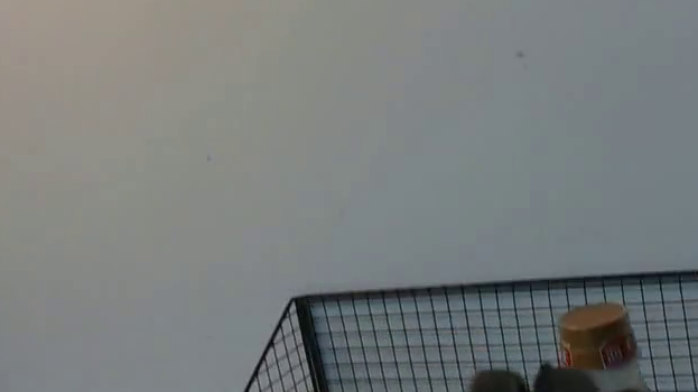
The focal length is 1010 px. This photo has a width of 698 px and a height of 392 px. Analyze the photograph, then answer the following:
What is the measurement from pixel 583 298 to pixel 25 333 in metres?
0.52

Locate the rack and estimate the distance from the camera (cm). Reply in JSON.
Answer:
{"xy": [431, 364], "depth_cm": 75.0}

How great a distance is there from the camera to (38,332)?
93.8 centimetres

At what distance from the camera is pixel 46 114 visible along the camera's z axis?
858 mm

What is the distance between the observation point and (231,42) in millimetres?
749

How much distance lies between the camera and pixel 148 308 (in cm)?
87.2

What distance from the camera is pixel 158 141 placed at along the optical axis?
2.658ft

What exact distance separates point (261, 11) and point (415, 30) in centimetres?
11.8

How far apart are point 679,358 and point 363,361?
24.3 centimetres

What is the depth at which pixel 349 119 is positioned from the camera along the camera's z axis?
72.2cm

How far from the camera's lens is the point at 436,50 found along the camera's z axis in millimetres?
673

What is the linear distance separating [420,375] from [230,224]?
187mm

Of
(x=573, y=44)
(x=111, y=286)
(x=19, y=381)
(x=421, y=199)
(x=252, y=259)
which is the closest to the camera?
(x=573, y=44)

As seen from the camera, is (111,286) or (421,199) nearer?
(421,199)

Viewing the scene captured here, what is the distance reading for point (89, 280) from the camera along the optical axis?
892 mm

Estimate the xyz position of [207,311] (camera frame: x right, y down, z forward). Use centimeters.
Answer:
(-11.1, 9.3, 84.1)

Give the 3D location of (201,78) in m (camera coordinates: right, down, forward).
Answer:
(-0.107, -0.086, 0.772)

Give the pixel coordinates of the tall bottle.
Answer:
(601,350)

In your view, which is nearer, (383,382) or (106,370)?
(383,382)
